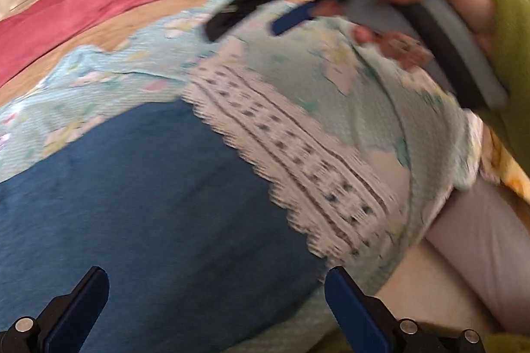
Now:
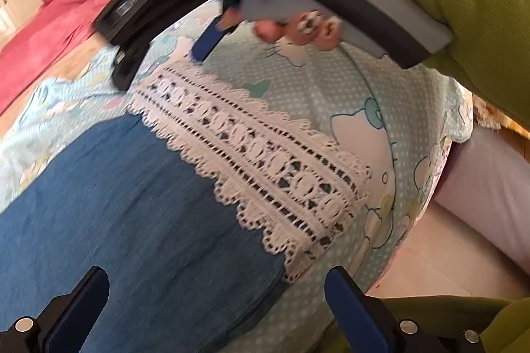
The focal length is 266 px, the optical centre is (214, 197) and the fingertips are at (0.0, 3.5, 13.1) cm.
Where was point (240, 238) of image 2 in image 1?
[289, 239]
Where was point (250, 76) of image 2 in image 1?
[303, 95]
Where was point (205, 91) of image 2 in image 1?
[263, 98]
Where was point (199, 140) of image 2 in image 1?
[258, 145]
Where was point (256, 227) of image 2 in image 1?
[305, 232]
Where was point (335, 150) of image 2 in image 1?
[377, 180]
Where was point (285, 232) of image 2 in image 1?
[329, 240]
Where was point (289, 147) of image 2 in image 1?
[341, 170]
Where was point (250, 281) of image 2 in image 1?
[295, 277]
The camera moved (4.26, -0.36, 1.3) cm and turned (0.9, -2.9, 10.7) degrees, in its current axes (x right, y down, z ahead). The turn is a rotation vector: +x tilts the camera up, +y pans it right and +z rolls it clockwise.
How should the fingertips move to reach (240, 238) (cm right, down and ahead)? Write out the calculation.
Match in image 1: (289, 239)
Lens distortion: small
Corrected for the turn = (289, 239) rotated by (-0.9, 2.9, -10.7) degrees = (311, 228)
Shift in x = 311 − 240 = 71 px
Pixels from centre = 311 − 214 = 97 px
Depth = (focal length × move right − pixels from centre × move ahead) ÷ shift = (266 × 4.26 − 97 × 1.3) ÷ 71 = (1133.16 − 126.1) ÷ 71 = 1007.06 ÷ 71 = 14.2 cm
Right of the camera = (x − centre x) × depth ÷ focal length = (240 − 214) × 14.2 ÷ 266 = 1.4 cm
Down from the camera = (y − centre y) × depth ÷ focal length = (238 − 197) × 14.2 ÷ 266 = 2.2 cm
From the fingertips = (right, down, depth) − fingertips = (1.4, 2.2, 14.2) − (0.0, 3.5, 13.1) = (1.4, -1.3, 1.1) cm
Is that point where the fingertips would close? maybe
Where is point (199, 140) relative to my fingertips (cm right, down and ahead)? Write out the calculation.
Match in image 1: (258, 145)
Lens distortion: small
Corrected for the turn = (258, 145) rotated by (-0.9, 2.9, -10.7) degrees = (262, 140)
Shift in x = 262 − 199 = 63 px
Pixels from centre = 262 − 214 = 48 px
Depth = (focal length × move right − pixels from centre × move ahead) ÷ shift = (266 × 4.26 − 48 × 1.3) ÷ 63 = (1133.16 − 62.4) ÷ 63 = 1070.76 ÷ 63 = 17.0 cm
Right of the camera = (x − centre x) × depth ÷ focal length = (199 − 214) × 17.0 ÷ 266 = -1.0 cm
Down from the camera = (y − centre y) × depth ÷ focal length = (140 − 197) × 17.0 ÷ 266 = -3.6 cm
From the fingertips = (right, down, depth) − fingertips = (-1.0, -3.6, 17.0) − (0.0, 3.5, 13.1) = (-1.0, -7.1, 3.9) cm
Is that point where the fingertips would close? no
